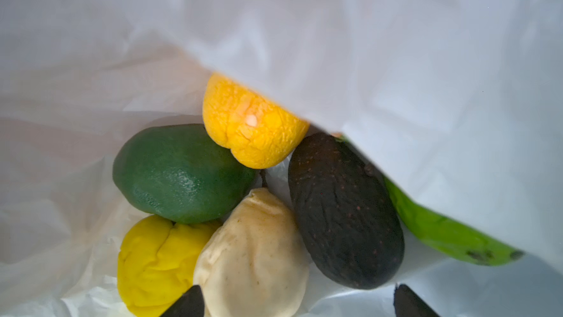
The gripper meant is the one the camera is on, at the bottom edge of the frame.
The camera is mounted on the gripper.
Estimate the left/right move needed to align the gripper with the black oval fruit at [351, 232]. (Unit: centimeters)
From here, 2.4 cm right.

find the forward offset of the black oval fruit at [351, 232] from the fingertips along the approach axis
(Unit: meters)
About 0.020 m, forward only.

